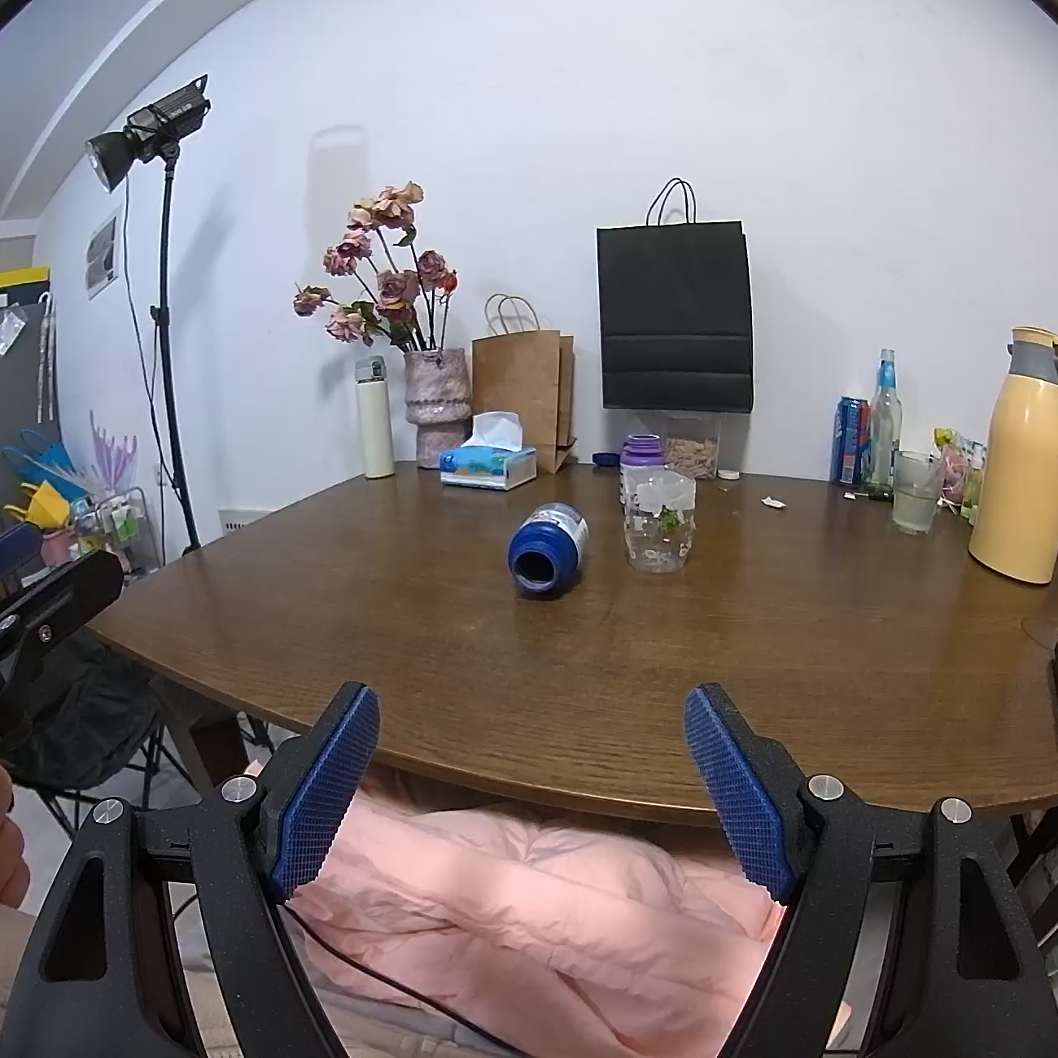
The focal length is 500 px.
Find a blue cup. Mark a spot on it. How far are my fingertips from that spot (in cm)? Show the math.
Where the fingertips would meet: at (537, 690), depth: about 12.9 cm
Blue cup: at (548, 549), depth: about 41.6 cm
Ahead = object depth - fingertip depth = 41.6 - 12.9 = 28.7 cm
Right of the fingertips: about 1.1 cm
Down from the fingertips: about -3.8 cm
Distance = sqrt(ahead^2 + right^2 + down^2) = sqrt(28.7^2 + 1.1^2 + (-3.8)^2) = 29.0 cm
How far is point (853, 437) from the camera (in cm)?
75.4
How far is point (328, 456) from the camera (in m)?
1.195
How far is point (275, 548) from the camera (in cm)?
58.5
